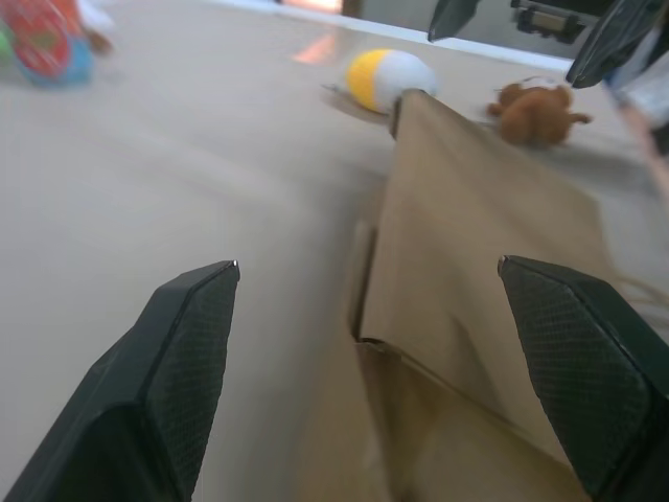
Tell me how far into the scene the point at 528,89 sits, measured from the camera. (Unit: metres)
0.424 metres

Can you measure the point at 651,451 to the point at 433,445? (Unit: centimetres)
6.9 centimetres

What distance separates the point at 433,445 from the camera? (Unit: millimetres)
119 millimetres

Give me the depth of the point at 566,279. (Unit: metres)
0.077 metres

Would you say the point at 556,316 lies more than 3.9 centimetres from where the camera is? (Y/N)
Y

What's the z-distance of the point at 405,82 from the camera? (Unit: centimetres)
39.4 centimetres

